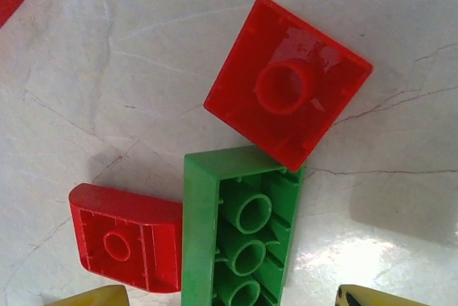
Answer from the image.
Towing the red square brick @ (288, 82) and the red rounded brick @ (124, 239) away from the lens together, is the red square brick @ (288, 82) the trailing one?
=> yes
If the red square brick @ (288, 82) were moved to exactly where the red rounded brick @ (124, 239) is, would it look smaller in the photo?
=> yes
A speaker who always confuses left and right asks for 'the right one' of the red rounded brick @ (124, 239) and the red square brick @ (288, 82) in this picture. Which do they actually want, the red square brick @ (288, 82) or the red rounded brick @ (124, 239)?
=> the red rounded brick
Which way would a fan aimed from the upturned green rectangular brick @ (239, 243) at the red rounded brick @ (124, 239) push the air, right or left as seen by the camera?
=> left
